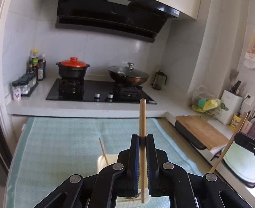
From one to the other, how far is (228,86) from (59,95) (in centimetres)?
129.1

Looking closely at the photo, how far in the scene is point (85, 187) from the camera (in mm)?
71

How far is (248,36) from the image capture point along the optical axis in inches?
29.01

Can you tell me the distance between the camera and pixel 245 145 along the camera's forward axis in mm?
144

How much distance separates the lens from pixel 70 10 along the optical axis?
0.807 m

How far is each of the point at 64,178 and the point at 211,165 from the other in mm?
670

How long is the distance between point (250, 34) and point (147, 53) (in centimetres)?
103.1

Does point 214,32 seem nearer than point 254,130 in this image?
No

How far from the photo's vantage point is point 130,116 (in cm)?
85.7

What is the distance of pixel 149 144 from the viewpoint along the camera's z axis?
0.108 metres

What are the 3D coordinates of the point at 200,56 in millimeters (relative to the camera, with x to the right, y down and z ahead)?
(569, -374, 942)

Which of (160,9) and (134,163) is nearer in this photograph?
(134,163)

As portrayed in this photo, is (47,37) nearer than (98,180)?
No

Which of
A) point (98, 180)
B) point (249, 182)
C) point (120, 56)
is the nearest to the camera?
point (98, 180)

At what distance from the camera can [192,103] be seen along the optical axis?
1.070 meters

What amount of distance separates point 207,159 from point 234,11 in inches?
45.43

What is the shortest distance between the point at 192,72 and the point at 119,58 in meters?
0.672

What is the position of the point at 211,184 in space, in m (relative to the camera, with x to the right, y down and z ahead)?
(0.044, 0.044, 0.056)

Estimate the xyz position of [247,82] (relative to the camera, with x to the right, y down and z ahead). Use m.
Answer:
(0.967, -0.180, 0.805)

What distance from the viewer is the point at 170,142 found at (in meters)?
0.718

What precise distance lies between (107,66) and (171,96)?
66.5cm

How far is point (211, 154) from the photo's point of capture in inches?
21.80

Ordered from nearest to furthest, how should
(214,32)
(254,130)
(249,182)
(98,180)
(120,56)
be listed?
(98,180) < (249,182) < (254,130) < (214,32) < (120,56)
